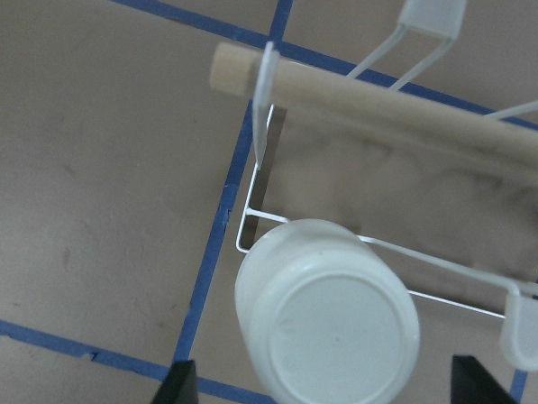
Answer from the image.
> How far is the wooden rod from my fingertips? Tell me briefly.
97 mm.
